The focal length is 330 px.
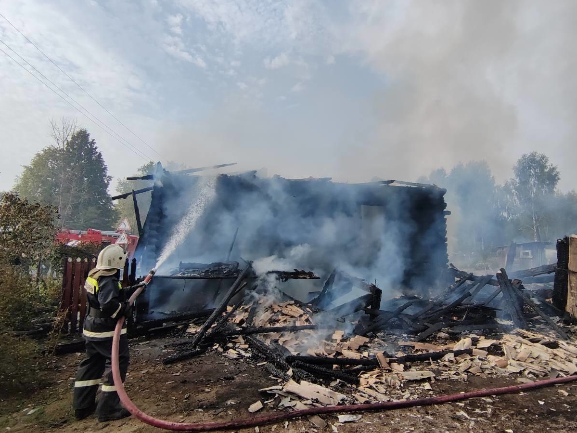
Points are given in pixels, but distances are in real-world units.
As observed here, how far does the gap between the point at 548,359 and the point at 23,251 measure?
12784mm

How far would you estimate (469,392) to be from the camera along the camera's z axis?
4237mm

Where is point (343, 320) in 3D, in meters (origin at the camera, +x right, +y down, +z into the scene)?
(1.27, 2.29, 7.39)

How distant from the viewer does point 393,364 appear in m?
5.38

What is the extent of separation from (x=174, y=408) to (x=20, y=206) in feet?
28.3

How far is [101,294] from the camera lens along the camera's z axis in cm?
437

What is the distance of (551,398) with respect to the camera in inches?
169

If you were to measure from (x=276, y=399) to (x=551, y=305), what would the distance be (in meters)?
8.15

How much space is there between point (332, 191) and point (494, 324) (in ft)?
23.2

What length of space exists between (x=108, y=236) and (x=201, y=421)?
24.6 meters

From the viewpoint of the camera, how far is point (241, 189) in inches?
470

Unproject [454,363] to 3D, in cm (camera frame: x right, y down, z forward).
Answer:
(288, 253, 561)

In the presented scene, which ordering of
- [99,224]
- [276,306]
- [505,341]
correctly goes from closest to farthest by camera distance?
[505,341]
[276,306]
[99,224]

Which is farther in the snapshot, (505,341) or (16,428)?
(505,341)

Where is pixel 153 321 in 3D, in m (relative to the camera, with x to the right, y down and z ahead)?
(-2.90, 2.29, 7.68)

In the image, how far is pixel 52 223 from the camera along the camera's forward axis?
11390mm

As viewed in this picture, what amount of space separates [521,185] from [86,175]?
188ft

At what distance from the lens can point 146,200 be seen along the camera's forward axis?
62.6 m

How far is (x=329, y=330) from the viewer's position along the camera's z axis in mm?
7055

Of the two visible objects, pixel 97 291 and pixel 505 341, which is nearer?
pixel 97 291

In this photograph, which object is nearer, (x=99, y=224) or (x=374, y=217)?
(x=374, y=217)

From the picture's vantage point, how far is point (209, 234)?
38.4 ft

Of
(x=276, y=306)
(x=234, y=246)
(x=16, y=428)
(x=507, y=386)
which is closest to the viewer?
(x=16, y=428)
